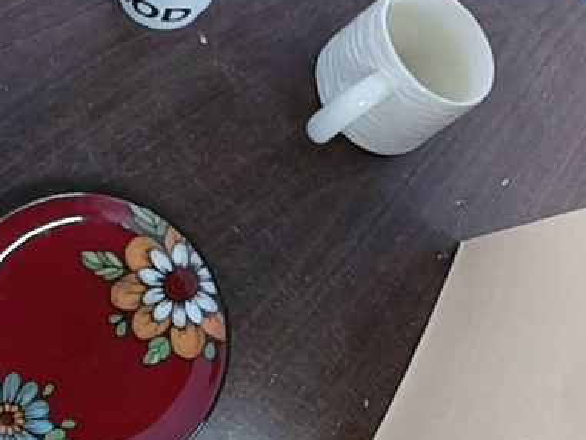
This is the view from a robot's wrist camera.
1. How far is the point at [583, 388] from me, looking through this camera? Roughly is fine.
Roughly 21 centimetres.
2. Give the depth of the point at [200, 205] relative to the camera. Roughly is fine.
Roughly 31 centimetres.
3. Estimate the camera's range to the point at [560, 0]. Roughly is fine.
Roughly 54 centimetres.
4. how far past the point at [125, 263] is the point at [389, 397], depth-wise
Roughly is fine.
Roughly 6 centimetres.
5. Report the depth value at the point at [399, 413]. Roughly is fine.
Roughly 32 centimetres.
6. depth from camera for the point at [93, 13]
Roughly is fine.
Roughly 31 centimetres.
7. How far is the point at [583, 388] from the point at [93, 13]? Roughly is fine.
Roughly 36 centimetres.
